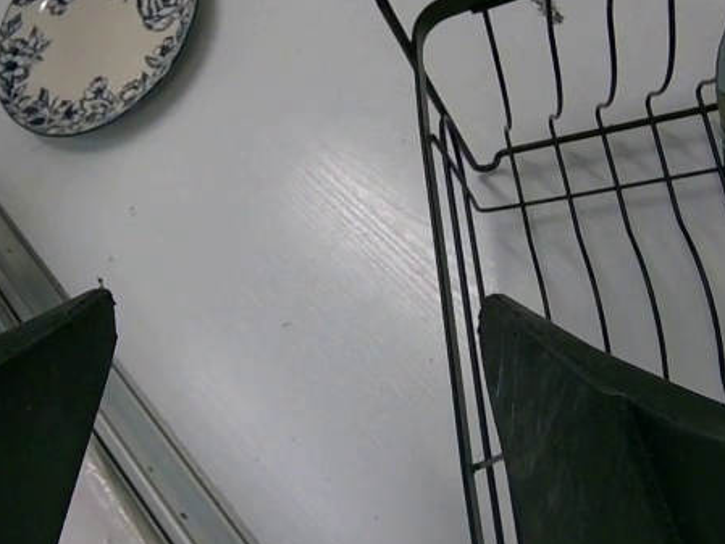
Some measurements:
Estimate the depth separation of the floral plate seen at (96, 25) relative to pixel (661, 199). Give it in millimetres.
That's about 159 millimetres.
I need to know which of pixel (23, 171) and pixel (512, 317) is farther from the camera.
Pixel (23, 171) lies farther out.
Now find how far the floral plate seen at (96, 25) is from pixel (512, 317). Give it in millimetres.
Roughly 535 millimetres in a straight line.
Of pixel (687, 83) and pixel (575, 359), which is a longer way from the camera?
Pixel (687, 83) is the farther one.
